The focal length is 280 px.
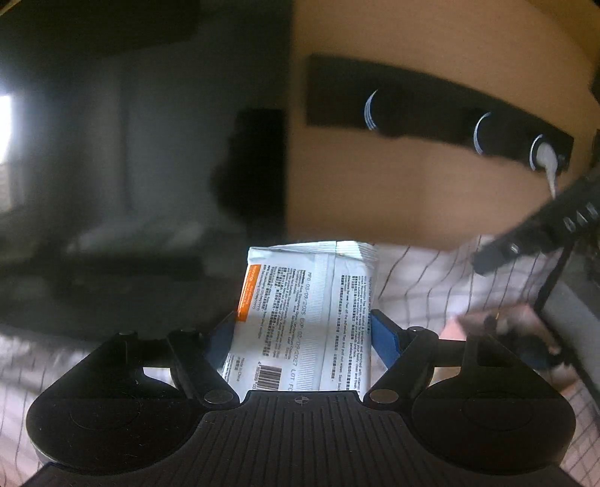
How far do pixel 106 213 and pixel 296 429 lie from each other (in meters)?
0.219

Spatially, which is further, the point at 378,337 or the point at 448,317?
the point at 448,317

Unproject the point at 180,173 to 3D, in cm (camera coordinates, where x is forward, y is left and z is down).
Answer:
(18.6, 8.6, -5.4)

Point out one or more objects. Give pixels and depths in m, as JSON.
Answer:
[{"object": "black monitor", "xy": [131, 150], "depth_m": 0.171}, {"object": "black knobbed bar", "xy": [431, 113], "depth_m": 0.285}]

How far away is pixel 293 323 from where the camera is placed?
0.130m

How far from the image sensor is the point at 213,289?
0.227m

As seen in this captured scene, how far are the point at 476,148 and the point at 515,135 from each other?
0.273 feet

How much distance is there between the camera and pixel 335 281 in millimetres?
146

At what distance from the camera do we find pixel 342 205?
341 millimetres

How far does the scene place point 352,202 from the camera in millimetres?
341

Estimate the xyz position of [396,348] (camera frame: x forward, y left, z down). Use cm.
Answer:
(10.0, -3.7, 3.8)

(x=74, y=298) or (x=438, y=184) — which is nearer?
(x=74, y=298)

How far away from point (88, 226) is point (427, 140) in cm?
38.0

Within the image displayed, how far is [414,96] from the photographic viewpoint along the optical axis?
0.274 meters

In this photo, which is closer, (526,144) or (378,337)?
(378,337)

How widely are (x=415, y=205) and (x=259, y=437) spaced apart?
0.361 metres

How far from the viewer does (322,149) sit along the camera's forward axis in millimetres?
308

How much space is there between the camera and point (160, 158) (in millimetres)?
178
